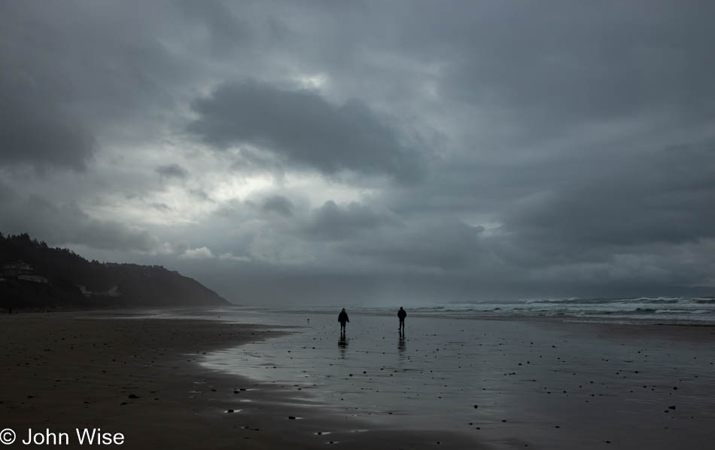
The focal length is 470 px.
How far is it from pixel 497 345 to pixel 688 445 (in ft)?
67.6

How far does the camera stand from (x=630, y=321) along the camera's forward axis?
183 feet

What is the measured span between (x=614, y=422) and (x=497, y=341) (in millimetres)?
22395

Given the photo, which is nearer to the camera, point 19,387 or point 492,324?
point 19,387

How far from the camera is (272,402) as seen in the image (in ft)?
42.4

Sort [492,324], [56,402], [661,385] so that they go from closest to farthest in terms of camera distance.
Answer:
1. [56,402]
2. [661,385]
3. [492,324]

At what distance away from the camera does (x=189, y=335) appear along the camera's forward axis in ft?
117

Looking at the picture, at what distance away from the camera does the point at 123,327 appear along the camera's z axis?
4372cm

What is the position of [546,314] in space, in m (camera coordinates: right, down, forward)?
(31.65, 15.03, 79.69)

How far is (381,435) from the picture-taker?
1001 cm

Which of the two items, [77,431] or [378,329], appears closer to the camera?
[77,431]

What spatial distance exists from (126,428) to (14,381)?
762 cm

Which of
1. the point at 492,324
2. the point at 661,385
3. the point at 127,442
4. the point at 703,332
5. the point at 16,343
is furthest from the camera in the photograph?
the point at 492,324

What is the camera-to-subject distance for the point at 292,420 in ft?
36.0

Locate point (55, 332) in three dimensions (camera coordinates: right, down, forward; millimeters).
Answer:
(-23712, 8386, 37250)

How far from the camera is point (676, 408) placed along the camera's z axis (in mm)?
12820

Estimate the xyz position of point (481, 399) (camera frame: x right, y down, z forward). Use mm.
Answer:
(3629, 5096, 13914)

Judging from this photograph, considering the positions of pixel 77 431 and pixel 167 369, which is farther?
pixel 167 369

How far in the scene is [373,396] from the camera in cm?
1402

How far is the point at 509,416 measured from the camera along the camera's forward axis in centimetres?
1188

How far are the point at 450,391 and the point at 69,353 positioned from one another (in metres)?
18.6

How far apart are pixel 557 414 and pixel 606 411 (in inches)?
57.1

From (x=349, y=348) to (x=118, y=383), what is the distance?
1470cm
